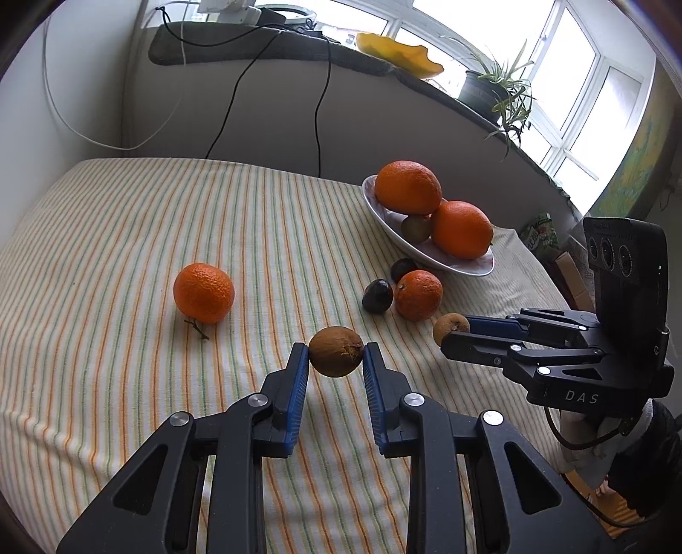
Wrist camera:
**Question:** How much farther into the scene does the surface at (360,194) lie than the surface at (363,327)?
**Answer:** 14 centimetres

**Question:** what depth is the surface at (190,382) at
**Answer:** 11 centimetres

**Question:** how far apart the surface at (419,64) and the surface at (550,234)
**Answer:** 71 centimetres

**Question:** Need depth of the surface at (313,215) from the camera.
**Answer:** 25 centimetres

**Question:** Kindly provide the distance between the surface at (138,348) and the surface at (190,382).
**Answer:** 4 centimetres

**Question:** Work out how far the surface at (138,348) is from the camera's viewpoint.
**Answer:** 11 centimetres

